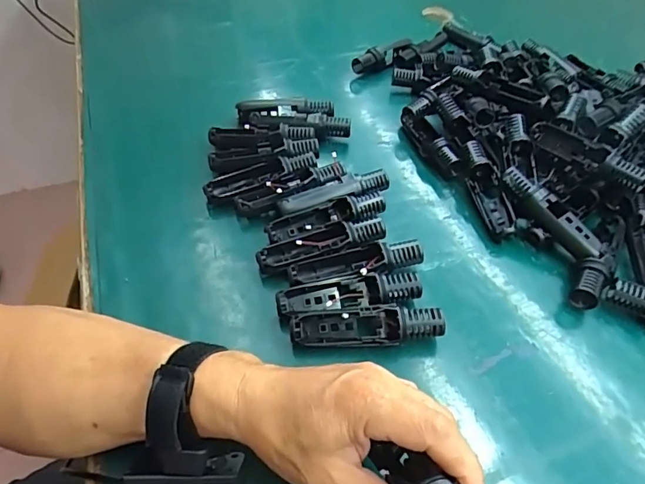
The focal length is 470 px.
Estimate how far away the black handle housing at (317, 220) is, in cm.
46.0
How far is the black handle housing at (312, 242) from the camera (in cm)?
43.6
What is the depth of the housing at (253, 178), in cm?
49.9
